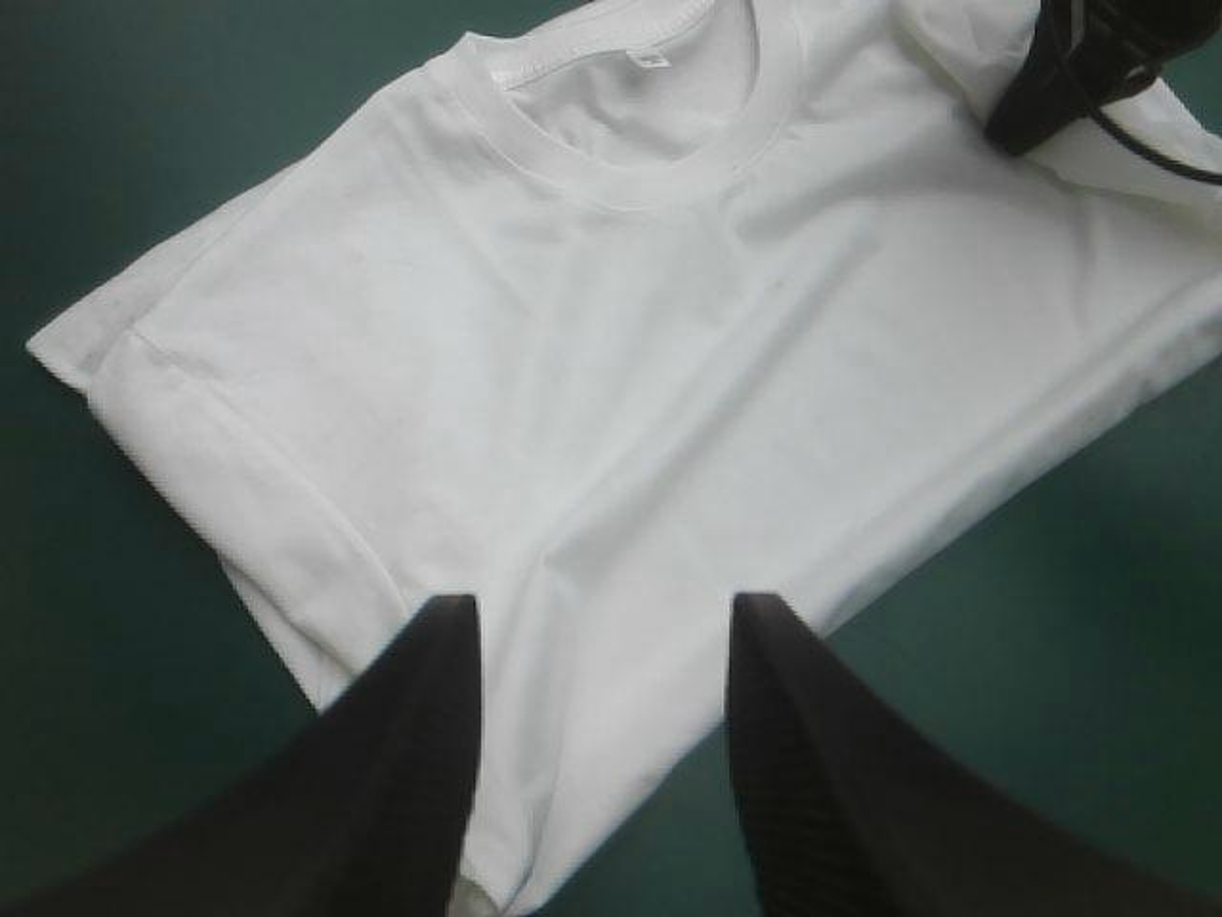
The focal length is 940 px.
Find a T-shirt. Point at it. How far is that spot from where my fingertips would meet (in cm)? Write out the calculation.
Where the fingertips would meet: at (615, 659), depth ≈ 12.0 cm
T-shirt: at (659, 306), depth ≈ 41.4 cm
Forward = object depth - fingertip depth = 41.4 - 12.0 = 29.4 cm
Right of the fingertips ≈ 2.3 cm
Down from the fingertips ≈ -7.8 cm
Distance = √(forward² + right² + down²) = √(29.4² + 2.3² + (-7.8)²) = 30.5 cm
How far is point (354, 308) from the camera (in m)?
0.401
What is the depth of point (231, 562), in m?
0.353
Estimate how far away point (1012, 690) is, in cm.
37.4
